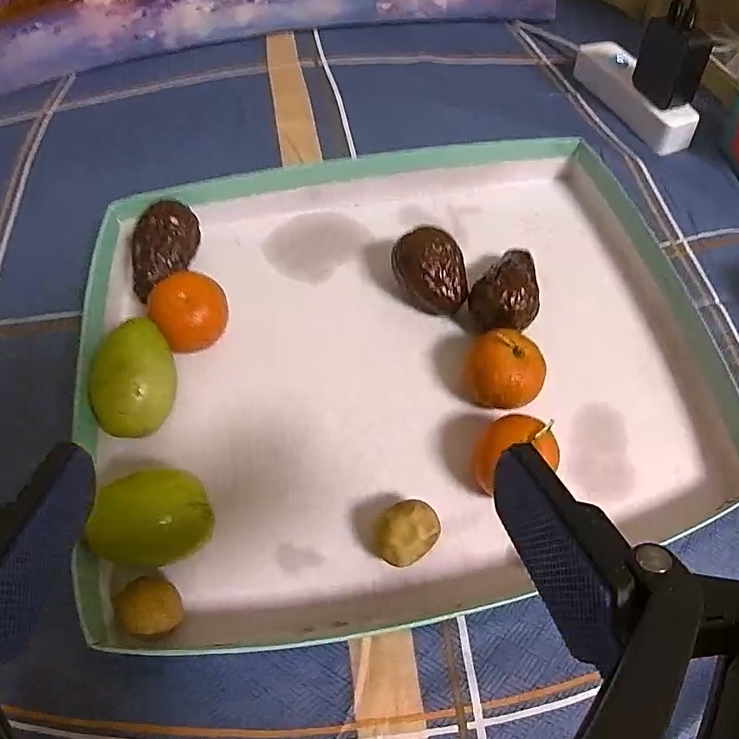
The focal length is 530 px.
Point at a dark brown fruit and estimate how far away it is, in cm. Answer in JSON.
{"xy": [166, 246], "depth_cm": 26.8}
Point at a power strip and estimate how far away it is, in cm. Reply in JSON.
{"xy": [626, 94], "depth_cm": 33.1}
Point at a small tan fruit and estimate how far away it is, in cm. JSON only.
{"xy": [147, 604], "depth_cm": 17.0}
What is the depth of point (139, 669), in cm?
16.7
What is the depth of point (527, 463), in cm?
9.4
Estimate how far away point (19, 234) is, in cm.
32.4
